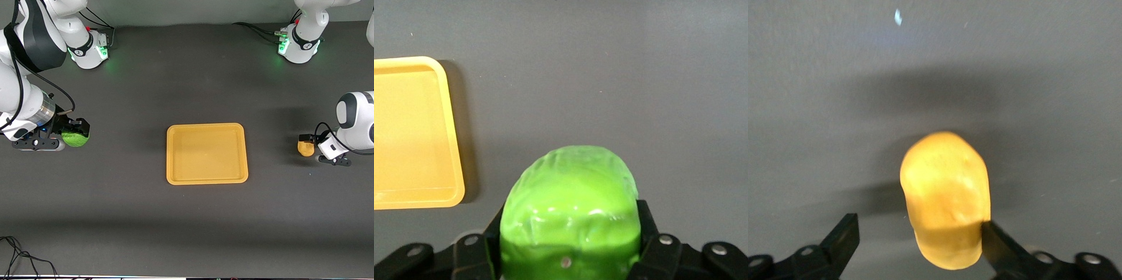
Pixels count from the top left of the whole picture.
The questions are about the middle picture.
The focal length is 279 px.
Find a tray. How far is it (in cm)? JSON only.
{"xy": [399, 131], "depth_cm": 50.1}
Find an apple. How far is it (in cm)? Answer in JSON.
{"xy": [568, 189], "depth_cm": 10.9}
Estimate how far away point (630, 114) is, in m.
0.47
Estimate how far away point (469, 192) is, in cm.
52.0
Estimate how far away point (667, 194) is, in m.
0.50
